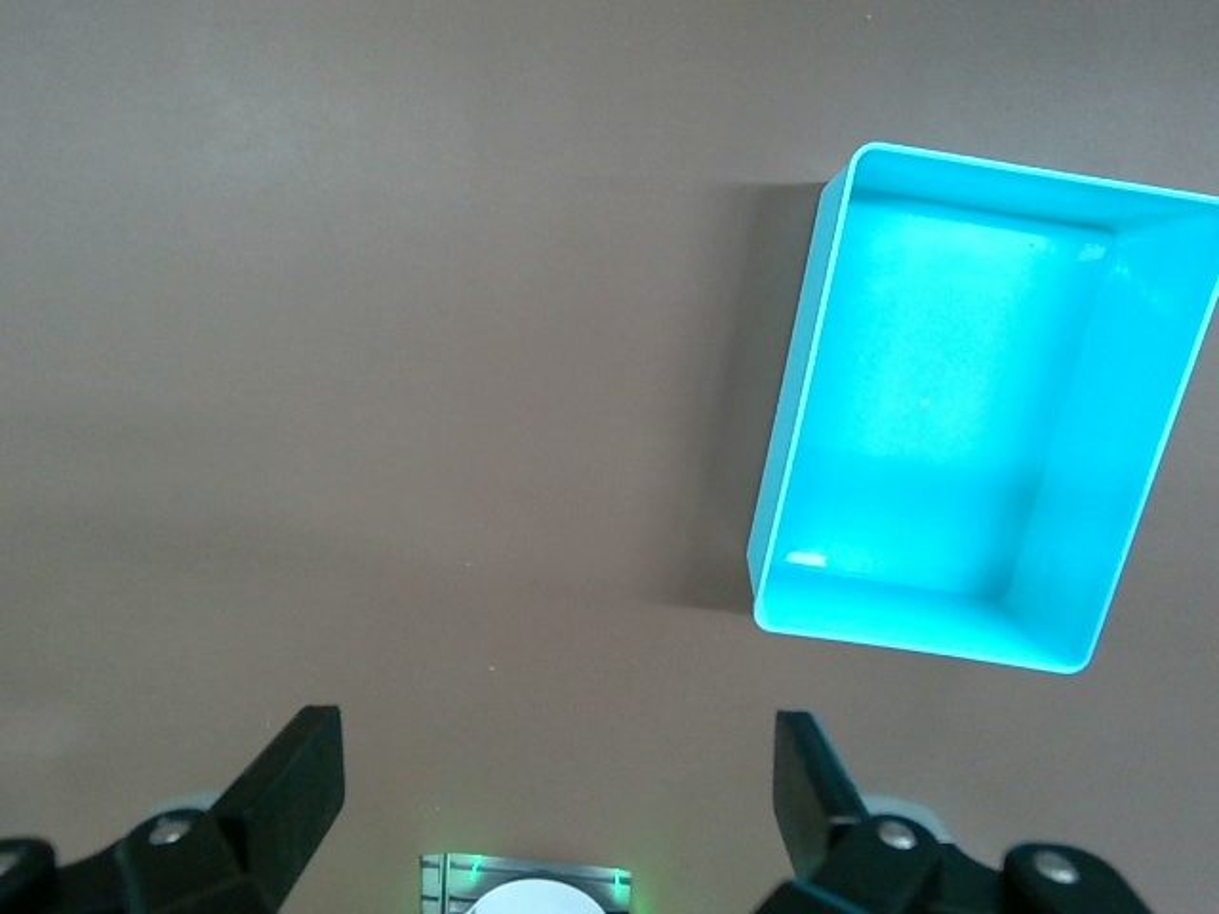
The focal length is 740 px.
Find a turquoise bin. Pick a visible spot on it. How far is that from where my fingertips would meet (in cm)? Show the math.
Where the fingertips would meet: pixel (565, 728), depth: about 16.4 cm
Turquoise bin: pixel (997, 334), depth: about 55.4 cm
Ahead = object depth - fingertip depth = 55.4 - 16.4 = 39.0 cm
Right of the fingertips: about 30.1 cm
Down from the fingertips: about -15.5 cm
Distance = sqrt(ahead^2 + right^2 + down^2) = sqrt(39.0^2 + 30.1^2 + (-15.5)^2) = 51.6 cm
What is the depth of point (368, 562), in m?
0.61
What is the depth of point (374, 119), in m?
0.53
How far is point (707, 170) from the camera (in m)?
0.53
